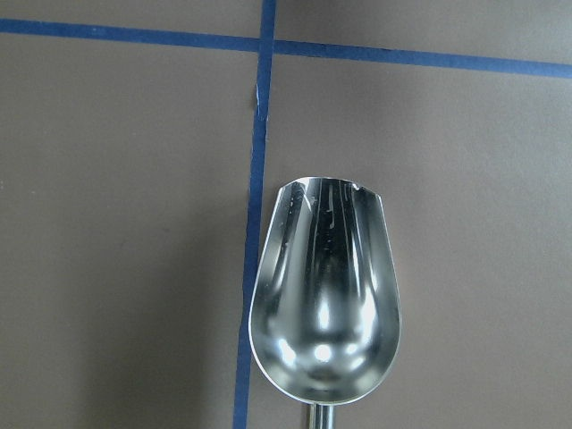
Length of the straight line joining the spot at 160,216 and the spot at 72,408? Reply in plain English. Taking depth into account, the spot at 160,216 and the spot at 72,408 are 15.3 cm apart.
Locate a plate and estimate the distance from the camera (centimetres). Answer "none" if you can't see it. none
